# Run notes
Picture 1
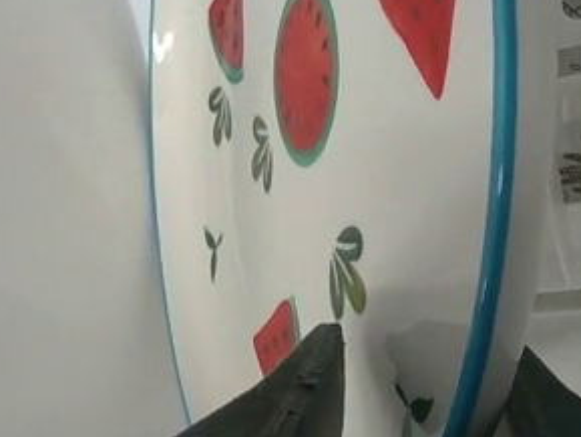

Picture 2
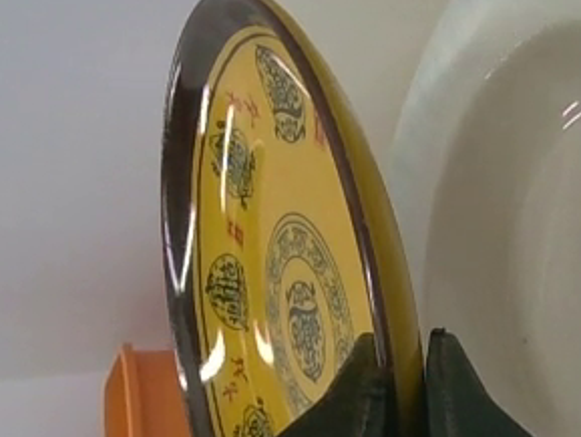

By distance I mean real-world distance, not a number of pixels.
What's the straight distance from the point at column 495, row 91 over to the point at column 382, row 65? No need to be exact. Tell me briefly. Roughly 3 inches in a straight line.
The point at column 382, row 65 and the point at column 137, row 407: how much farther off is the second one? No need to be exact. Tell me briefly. 17 inches behind.
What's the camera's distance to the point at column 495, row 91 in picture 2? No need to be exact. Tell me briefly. About 9 inches.
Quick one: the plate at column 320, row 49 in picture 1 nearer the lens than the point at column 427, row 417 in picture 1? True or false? false
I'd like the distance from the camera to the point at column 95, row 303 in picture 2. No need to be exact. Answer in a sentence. I'd say 34 inches.
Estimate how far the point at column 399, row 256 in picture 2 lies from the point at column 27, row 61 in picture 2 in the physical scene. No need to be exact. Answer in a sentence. They're about 15 inches apart.
